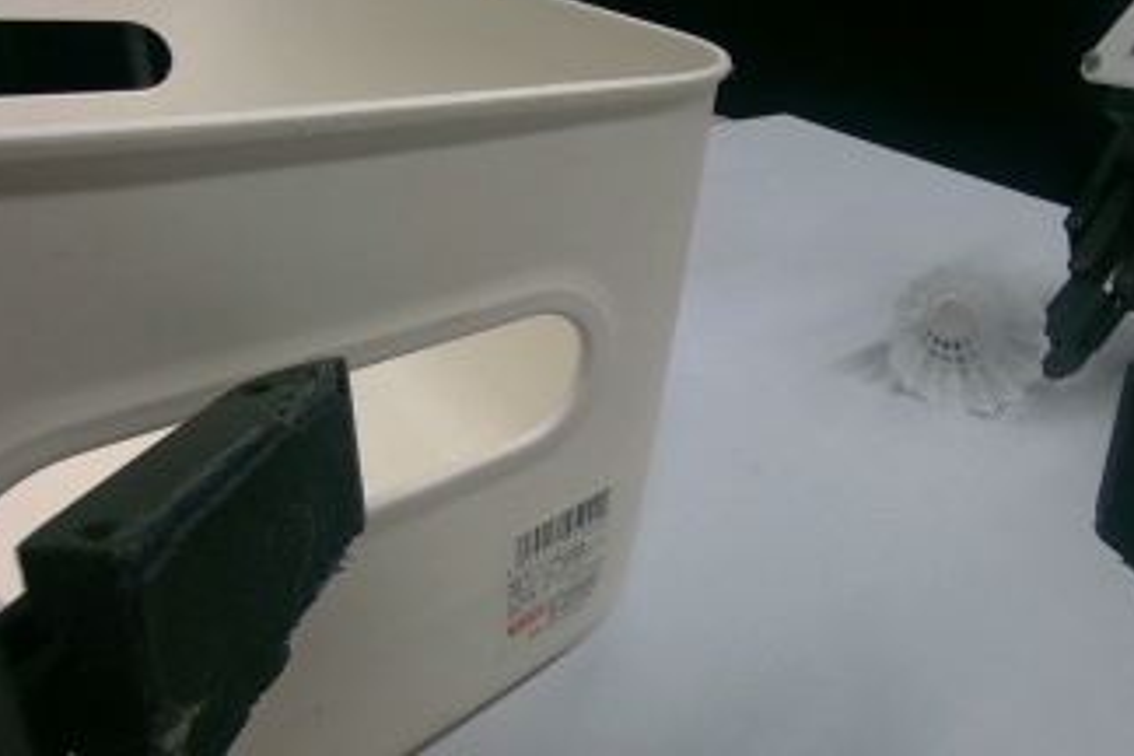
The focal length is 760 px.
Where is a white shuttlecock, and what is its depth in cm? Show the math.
Location: (967, 344)
Edge pixels: (895, 323), (1041, 360)
Span in pixels = √((1041 − 895)² + (360 − 323)²) = 151 px
True span ≈ 6.6 cm
Distance = focal length × true span ÷ span in pixels = 760 × 6.6 ÷ 151 = 33.2 cm
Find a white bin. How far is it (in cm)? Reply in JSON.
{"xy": [397, 176], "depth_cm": 11.1}
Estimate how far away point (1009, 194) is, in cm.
62.9
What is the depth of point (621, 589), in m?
0.218
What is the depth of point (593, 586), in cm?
20.2
